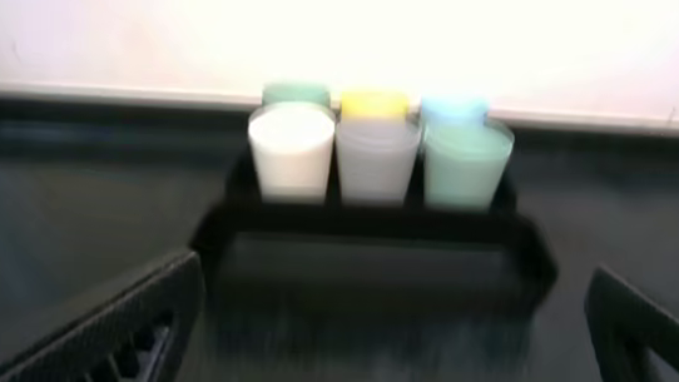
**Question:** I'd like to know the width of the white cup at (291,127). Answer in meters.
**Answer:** 0.066 meters.

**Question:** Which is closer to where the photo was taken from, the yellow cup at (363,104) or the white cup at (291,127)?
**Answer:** The white cup.

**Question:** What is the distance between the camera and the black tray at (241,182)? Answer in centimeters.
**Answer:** 39.1 centimeters.

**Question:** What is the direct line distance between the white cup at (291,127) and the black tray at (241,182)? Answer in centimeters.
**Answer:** 8.0 centimeters.

